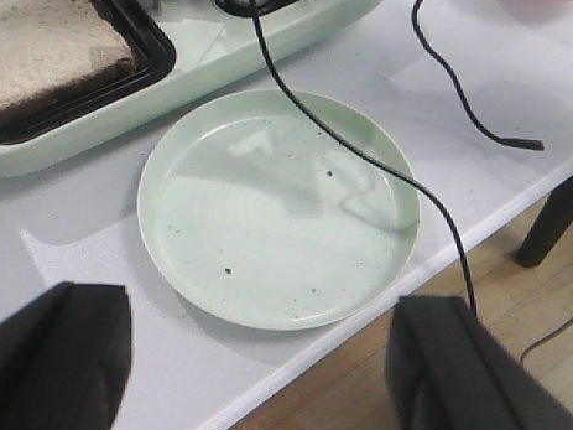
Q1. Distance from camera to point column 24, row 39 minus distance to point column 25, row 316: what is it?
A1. 27.8 cm

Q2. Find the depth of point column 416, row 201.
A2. 40.4 cm

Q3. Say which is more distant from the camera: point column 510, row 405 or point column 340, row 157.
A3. point column 340, row 157

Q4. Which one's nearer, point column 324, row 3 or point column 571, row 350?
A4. point column 324, row 3

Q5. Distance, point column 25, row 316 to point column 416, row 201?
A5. 33.4 cm

